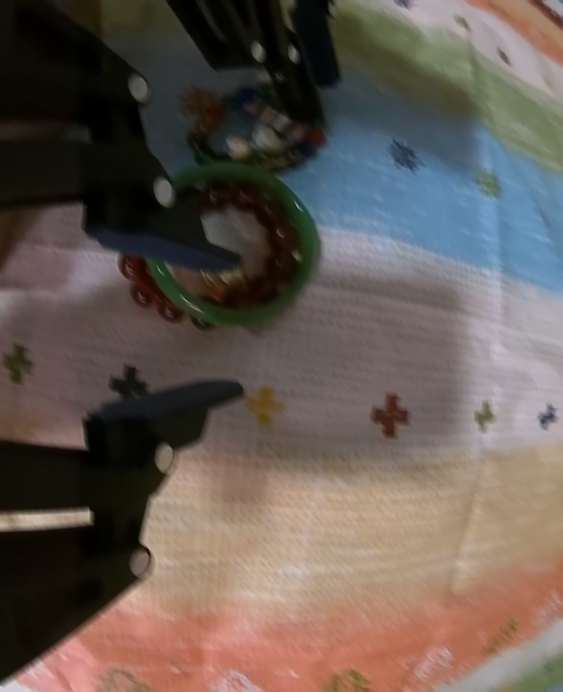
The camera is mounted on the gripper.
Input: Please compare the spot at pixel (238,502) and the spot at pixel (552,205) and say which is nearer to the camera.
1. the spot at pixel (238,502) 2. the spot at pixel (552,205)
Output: 1
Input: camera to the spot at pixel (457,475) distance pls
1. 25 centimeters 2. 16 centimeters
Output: 2
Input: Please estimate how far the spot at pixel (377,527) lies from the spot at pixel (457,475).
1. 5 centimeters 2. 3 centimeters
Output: 1
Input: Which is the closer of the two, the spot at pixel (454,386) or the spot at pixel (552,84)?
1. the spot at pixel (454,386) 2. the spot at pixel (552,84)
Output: 1
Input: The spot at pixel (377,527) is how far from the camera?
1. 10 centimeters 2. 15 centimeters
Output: 2
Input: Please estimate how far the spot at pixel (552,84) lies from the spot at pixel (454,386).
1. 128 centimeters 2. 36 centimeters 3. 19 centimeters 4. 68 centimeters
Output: 2
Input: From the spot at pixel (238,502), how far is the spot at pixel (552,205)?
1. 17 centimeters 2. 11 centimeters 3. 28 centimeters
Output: 3
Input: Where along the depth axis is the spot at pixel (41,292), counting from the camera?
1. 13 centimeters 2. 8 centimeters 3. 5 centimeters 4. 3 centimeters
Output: 1
